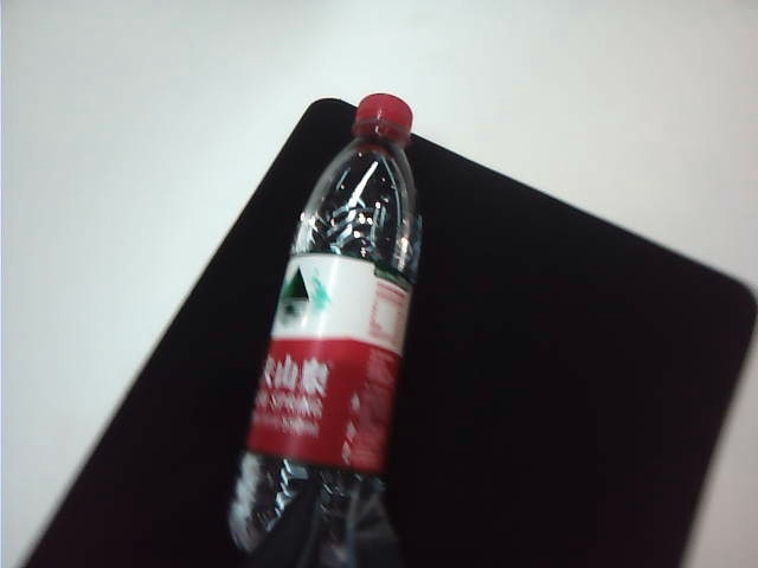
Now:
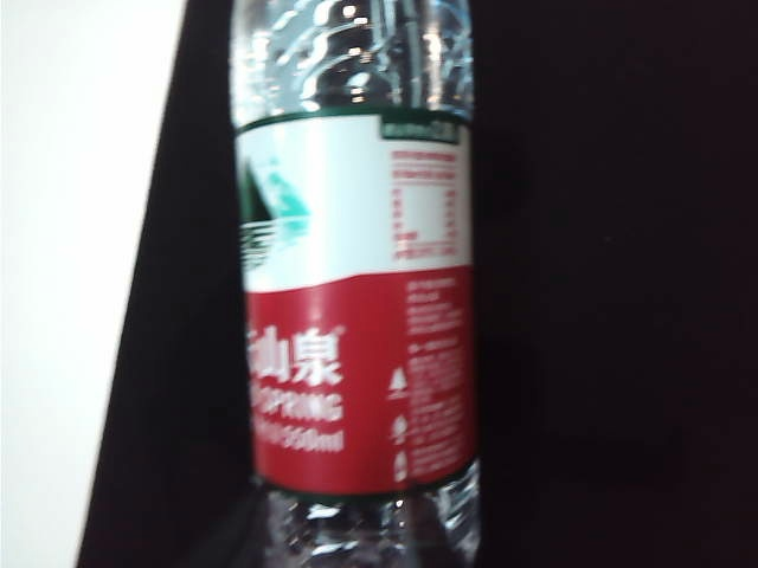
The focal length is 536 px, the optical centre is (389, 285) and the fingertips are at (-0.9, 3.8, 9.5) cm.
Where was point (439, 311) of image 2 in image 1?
[383, 372]
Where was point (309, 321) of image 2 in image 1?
[314, 356]
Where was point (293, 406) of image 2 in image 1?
[293, 402]
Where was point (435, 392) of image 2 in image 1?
[373, 417]
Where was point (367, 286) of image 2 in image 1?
[351, 345]
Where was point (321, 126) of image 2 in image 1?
[346, 261]
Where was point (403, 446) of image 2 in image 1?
[351, 443]
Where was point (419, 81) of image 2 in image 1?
[396, 256]
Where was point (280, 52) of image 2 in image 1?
[330, 224]
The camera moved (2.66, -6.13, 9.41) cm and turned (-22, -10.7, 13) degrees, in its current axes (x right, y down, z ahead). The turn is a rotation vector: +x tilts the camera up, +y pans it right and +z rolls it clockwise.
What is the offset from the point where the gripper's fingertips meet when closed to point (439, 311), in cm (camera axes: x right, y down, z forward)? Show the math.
Match in image 1: (383, 372)
Lens distortion: small
Without the rotation = (383, 372) rotated by (22, 10.7, -13) degrees = (481, 152)
Parallax in y = 152 - 311 = -159 px
Pixels from centre = 152 - 285 = -133 px
Depth = (focal length · move down - pixels from centre · move ahead) / parallax = (536 · (-6.13) - (-133) · 9.41) / (-159) = (-3285.68 - (-1251.53)) / (-159) = -2034.15 / (-159) = 12.8 cm
Right of the camera = (x - centre x) · depth / focal length = (439 - 389) · 12.8 / 536 = 1.2 cm
Down from the camera = (y - centre y) · depth / focal length = (311 - 285) · 12.8 / 536 = 0.6 cm
From the fingertips = (right, down, depth) - fingertips = (1.2, 0.6, 12.8) - (-0.9, 3.8, 9.5) = (2.1, -3.2, 3.3) cm
Would the fingertips close on that exact spot? no
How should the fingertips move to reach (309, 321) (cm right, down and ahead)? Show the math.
Match in image 1: (314, 356)
Lens distortion: small
Without the rotation = (314, 356) rotated by (22, 10.7, -13) degrees = (409, 152)
Parallax in y = 152 - 321 = -169 px
Pixels from centre = 152 - 285 = -133 px
Depth = (focal length · move down - pixels from centre · move ahead) / parallax = (536 · (-6.13) - (-133) · 9.41) / (-169) = (-3285.68 - (-1251.53)) / (-169) = -2034.15 / (-169) = 12.0 cm
Right of the camera = (x - centre x) · depth / focal length = (309 - 389) · 12.0 / 536 = -1.8 cm
Down from the camera = (y - centre y) · depth / focal length = (321 - 285) · 12.0 / 536 = 0.8 cm
From the fingertips = (right, down, depth) - fingertips = (-1.8, 0.8, 12.0) - (-0.9, 3.8, 9.5) = (-0.9, -3.0, 2.5) cm
Would the fingertips close on that exact spot? no
